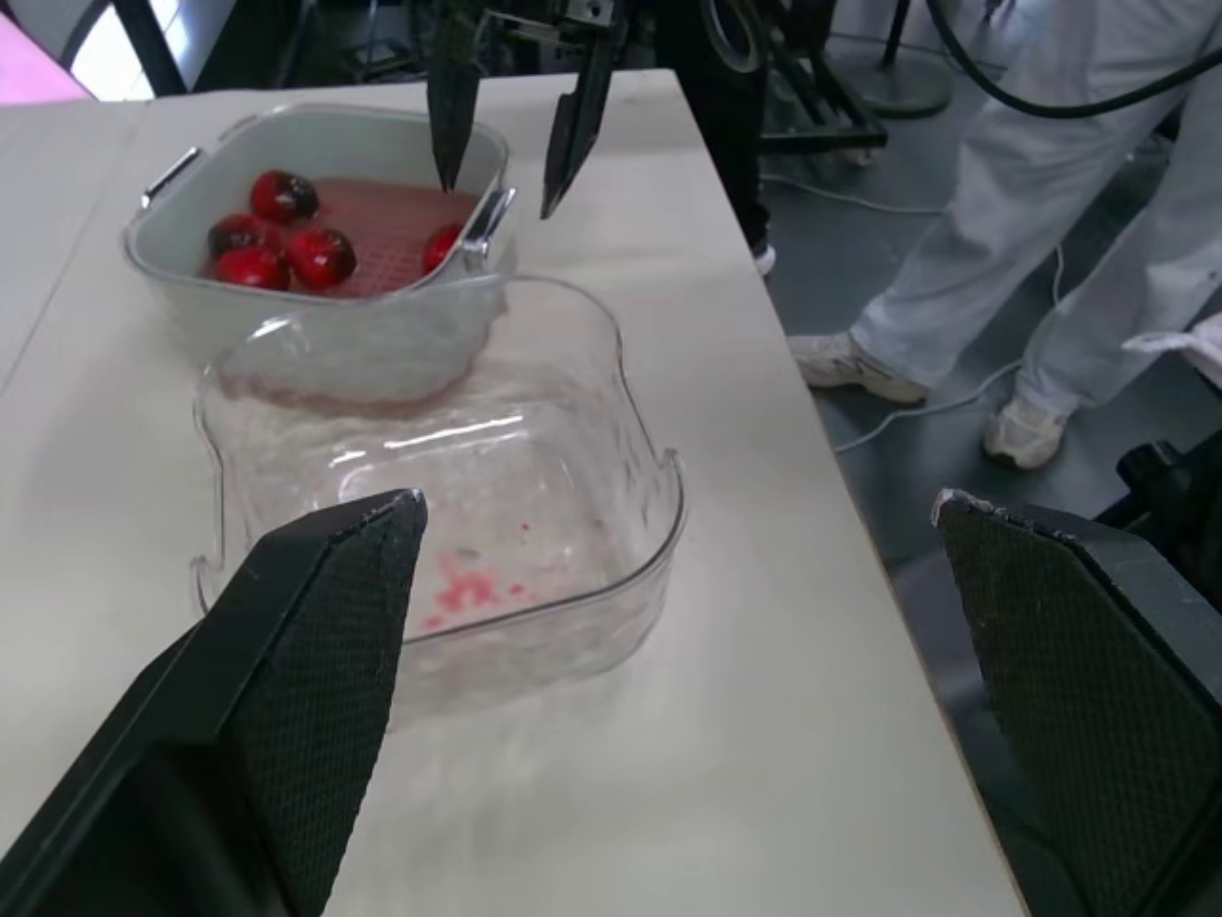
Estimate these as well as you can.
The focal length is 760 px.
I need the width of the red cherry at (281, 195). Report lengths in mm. About 31 mm
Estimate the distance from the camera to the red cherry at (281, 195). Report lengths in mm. About 376 mm
